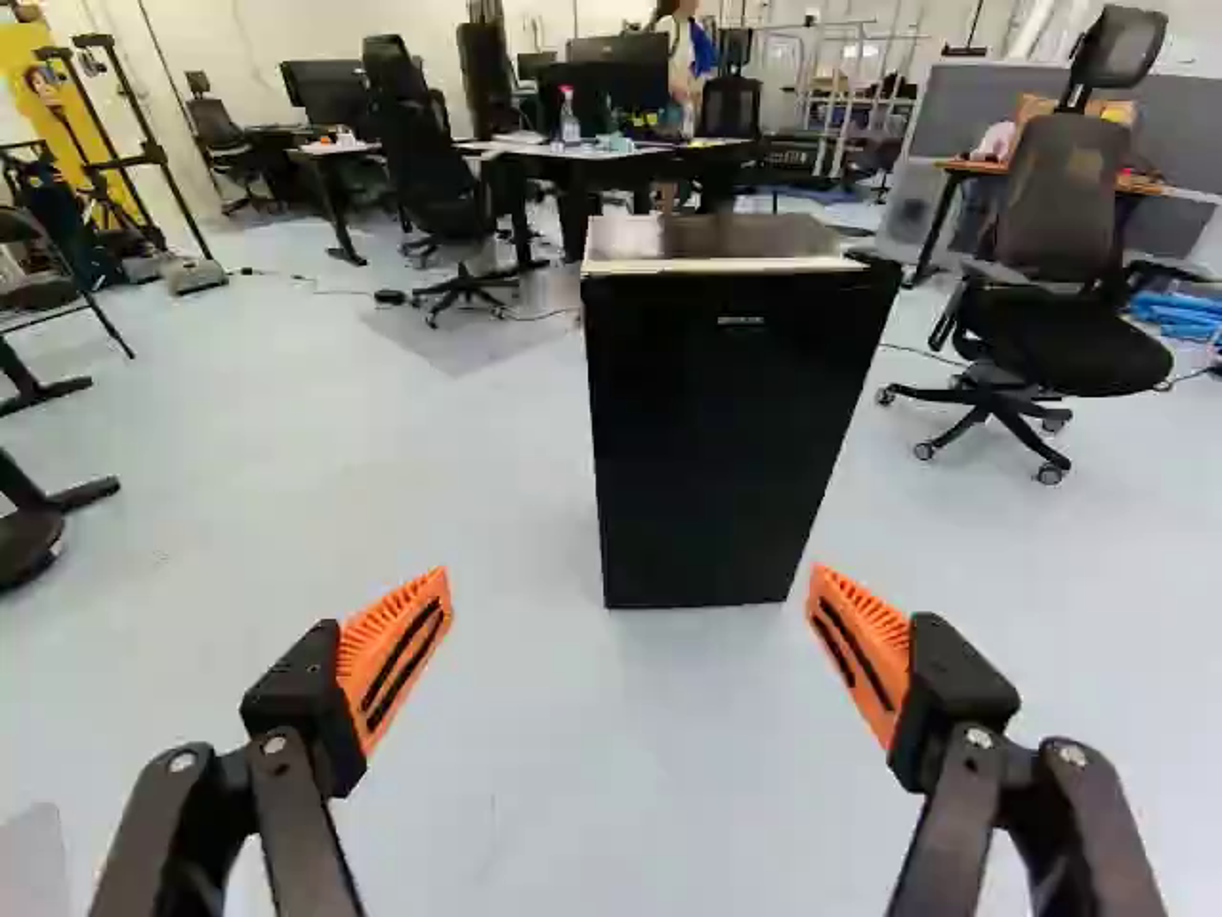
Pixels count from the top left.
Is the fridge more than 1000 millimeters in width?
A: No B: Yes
A: No

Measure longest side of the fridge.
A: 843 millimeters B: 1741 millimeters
A: 843 millimeters

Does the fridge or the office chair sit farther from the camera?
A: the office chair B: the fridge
A: the office chair

